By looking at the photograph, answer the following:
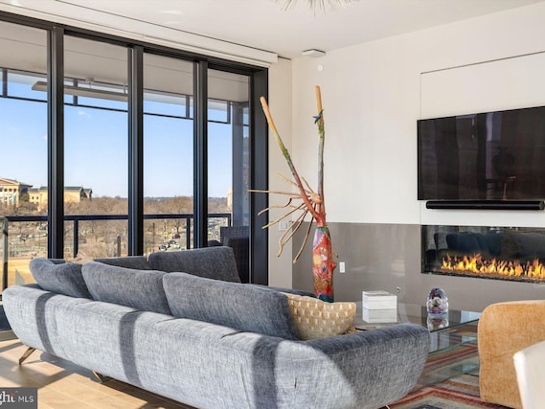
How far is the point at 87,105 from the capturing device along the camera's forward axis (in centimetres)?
565

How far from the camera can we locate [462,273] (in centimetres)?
585

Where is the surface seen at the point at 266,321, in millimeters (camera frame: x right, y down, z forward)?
(-25, 501, 2698)

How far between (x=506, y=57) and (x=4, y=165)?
4.35m

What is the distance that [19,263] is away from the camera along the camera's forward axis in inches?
206

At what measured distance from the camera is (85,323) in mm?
3483

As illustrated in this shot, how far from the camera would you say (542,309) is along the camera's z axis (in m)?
3.13

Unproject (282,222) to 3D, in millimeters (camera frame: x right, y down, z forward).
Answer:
(111, 211, 7296)

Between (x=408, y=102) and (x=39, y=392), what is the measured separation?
4.28 meters

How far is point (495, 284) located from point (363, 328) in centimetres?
231

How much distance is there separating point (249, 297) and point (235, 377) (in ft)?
1.13

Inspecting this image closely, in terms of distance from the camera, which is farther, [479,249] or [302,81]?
[302,81]

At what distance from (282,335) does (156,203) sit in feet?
12.3

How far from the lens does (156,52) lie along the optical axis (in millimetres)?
6221

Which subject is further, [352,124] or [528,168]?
[352,124]

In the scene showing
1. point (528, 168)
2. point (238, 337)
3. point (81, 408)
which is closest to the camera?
point (238, 337)

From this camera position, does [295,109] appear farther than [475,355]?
Yes

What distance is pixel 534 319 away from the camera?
3.13m

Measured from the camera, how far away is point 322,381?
243cm

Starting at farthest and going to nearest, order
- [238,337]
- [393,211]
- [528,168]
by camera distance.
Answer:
1. [393,211]
2. [528,168]
3. [238,337]

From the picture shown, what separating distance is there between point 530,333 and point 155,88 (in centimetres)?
433

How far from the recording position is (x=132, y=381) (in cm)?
326

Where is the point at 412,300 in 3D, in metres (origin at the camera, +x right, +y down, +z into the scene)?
(1.37, 0.94, 6.18)
